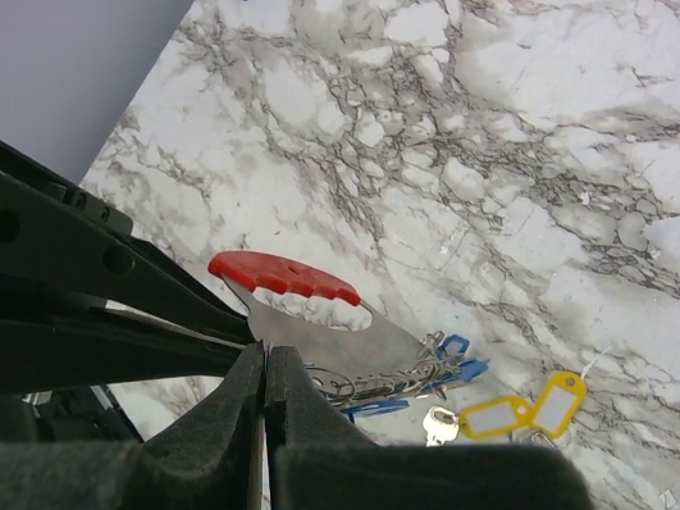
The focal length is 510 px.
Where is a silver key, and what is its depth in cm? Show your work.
Position in the image: (439, 423)
Endpoints: (423, 427), (458, 423)
Span in the image = √((458 - 423)² + (427 - 423)²) = 35 px
Actual span ≈ 2.5 cm
Distance from the camera = focal length × actual span / span in the image = 510 × 2.5 / 35 = 36.4 cm
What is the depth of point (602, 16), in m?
0.35
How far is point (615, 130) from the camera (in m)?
0.34
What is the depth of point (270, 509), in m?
0.05
